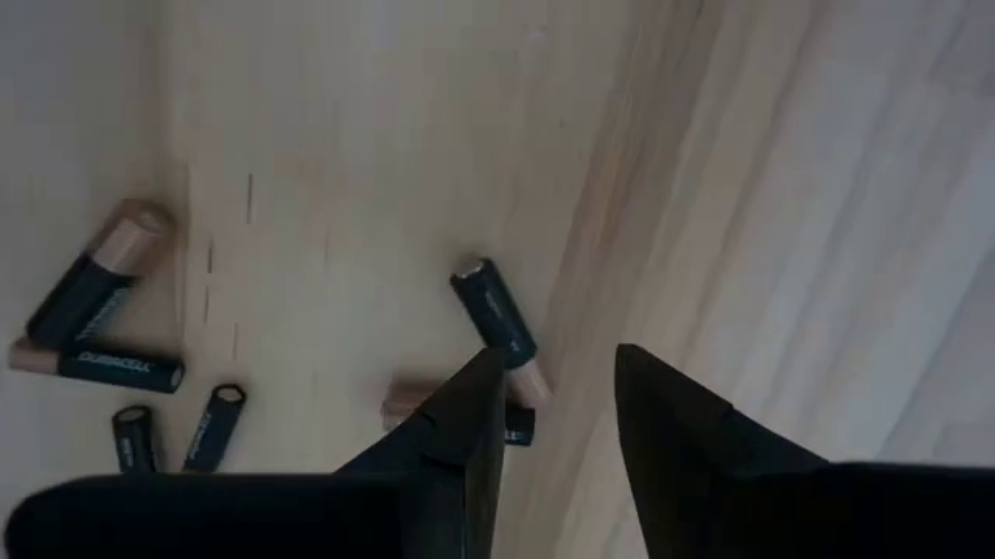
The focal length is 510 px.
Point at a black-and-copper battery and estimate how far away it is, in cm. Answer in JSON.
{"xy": [132, 424], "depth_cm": 15.5}
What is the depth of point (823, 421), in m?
0.19
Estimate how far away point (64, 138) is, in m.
0.13
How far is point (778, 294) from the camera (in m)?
0.17
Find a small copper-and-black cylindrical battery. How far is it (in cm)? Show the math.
Location: (118, 256)
Endpoints: (47, 346), (158, 207)
Size in the image = √((158 - 47)² + (346 - 207)²) = 178 px
True size ≈ 5.0 cm
Depth = focal length × true size / size in the image = 510 × 5.0 / 178 = 14.3 cm
